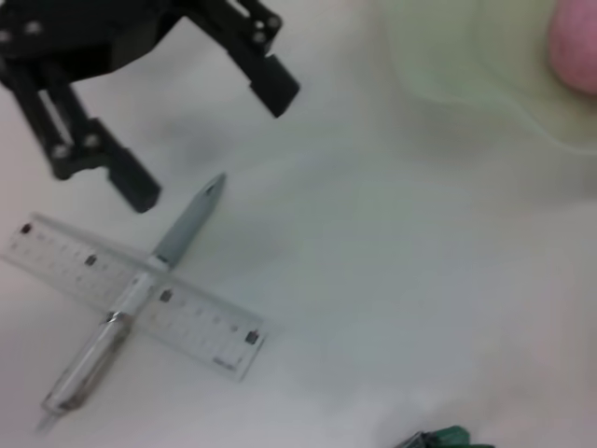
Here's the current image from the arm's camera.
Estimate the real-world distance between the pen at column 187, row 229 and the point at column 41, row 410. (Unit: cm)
Somewhere around 10.8 centimetres.
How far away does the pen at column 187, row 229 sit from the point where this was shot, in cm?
The depth is 29.2 centimetres.
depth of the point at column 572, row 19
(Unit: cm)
It's about 26.8 centimetres away.
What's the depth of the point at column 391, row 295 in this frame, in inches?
Maybe 10.6 inches.
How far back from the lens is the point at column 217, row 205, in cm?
Its depth is about 30.0 centimetres.
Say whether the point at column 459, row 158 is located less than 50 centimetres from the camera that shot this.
yep
